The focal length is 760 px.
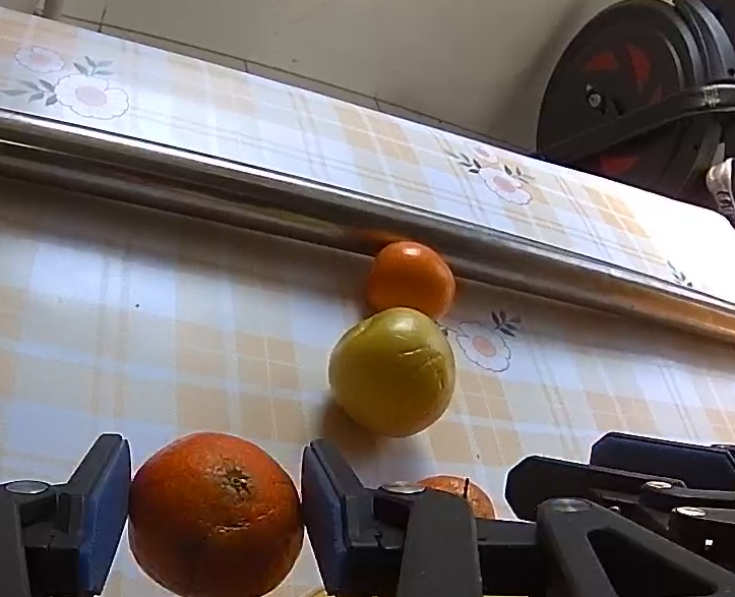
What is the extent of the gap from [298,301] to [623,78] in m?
1.19

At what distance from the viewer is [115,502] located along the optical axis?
0.12 m

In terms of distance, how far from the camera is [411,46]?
60.27 inches

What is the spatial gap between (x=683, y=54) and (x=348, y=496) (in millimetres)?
1293

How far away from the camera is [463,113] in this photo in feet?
5.49

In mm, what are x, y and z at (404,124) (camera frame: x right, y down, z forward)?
(26, -113, 494)

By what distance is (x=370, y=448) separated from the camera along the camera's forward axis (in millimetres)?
285

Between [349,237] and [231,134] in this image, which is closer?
[349,237]

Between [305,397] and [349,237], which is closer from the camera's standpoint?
[305,397]

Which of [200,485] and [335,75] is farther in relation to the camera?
[335,75]

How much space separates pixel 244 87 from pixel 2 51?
0.14 metres

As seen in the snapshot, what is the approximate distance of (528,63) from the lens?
5.251ft

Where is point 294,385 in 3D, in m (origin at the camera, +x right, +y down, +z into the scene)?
(-0.027, 0.033, 0.288)

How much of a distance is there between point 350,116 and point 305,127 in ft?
0.15

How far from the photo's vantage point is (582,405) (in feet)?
1.21

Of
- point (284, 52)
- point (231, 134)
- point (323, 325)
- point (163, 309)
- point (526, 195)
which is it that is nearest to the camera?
point (163, 309)

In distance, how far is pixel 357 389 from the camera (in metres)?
0.27

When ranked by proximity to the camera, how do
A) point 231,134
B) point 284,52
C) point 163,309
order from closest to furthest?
point 163,309
point 231,134
point 284,52

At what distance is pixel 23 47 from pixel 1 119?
0.11 m

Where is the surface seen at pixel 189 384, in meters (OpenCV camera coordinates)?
(-0.063, 0.031, 0.264)

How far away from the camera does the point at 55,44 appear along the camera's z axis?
14.74 inches

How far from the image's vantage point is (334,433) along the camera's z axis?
281mm

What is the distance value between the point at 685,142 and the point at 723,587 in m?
1.24
